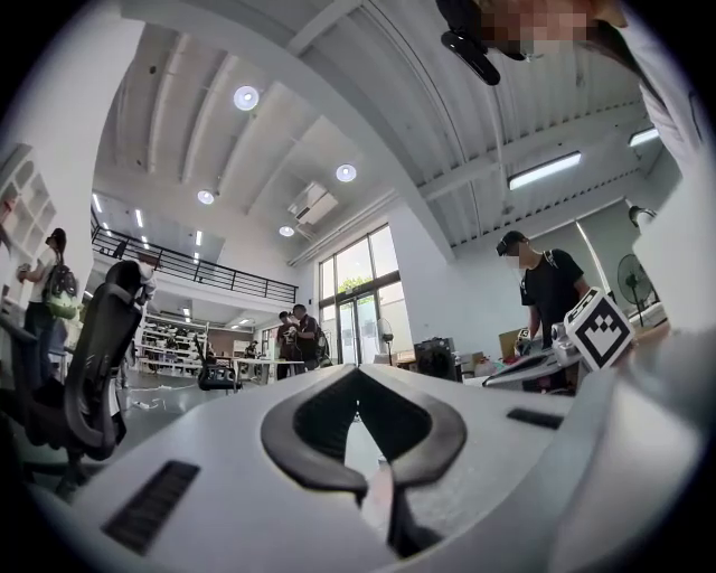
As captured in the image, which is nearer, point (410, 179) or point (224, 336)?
point (410, 179)

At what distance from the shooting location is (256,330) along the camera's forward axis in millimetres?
6839

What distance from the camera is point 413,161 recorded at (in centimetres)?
161.8

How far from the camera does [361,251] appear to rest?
5834mm

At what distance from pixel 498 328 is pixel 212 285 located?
754.0 centimetres

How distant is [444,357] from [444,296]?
139.3 centimetres

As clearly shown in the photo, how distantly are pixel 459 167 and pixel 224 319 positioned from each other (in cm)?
853.9

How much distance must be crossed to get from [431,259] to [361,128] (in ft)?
10.639

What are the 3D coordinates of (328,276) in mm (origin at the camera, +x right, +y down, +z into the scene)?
(-1154, -221, 6719)

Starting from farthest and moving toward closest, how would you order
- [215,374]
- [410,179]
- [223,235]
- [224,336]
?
[224,336], [223,235], [215,374], [410,179]

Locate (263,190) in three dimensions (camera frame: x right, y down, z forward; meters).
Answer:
(-3.237, -3.182, 4.973)

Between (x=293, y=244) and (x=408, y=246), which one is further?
(x=293, y=244)

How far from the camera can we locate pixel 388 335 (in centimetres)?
340.4

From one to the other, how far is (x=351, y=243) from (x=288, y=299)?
3.530m

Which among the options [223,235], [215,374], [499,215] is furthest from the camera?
[223,235]

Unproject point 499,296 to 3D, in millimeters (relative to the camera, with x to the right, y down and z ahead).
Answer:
(2709, 259, 2631)

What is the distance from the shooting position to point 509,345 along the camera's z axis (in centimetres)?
230.7

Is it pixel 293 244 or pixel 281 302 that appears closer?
pixel 281 302

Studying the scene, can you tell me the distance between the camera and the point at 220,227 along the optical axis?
500.4 cm

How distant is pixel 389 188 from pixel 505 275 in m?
3.845

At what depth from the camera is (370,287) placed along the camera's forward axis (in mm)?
5156

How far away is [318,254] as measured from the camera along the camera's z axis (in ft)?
22.602

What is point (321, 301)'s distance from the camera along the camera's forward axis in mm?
6539
